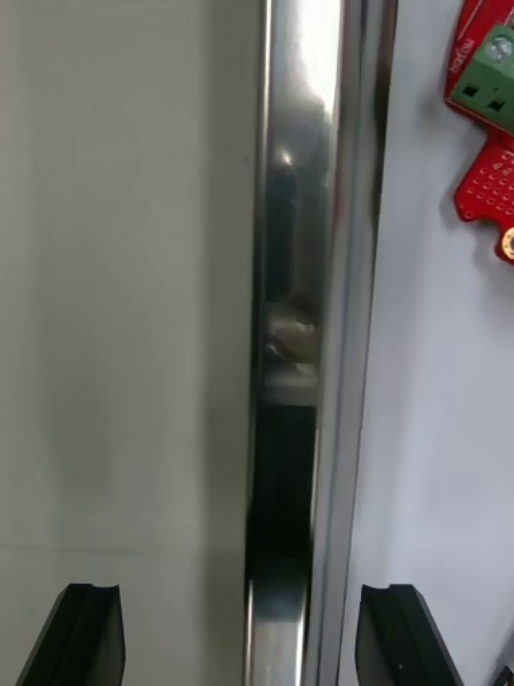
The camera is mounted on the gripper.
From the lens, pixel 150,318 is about 11.0 centimetres away.
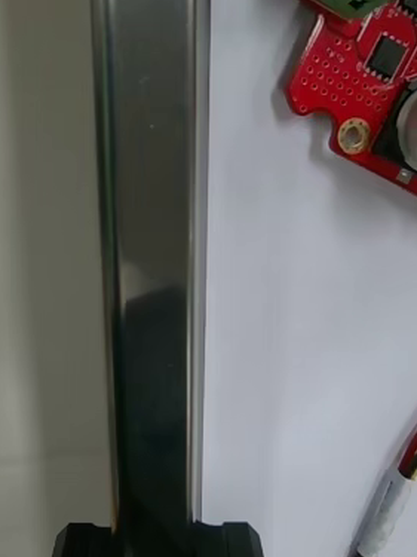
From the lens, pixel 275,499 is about 15.4 centimetres away.
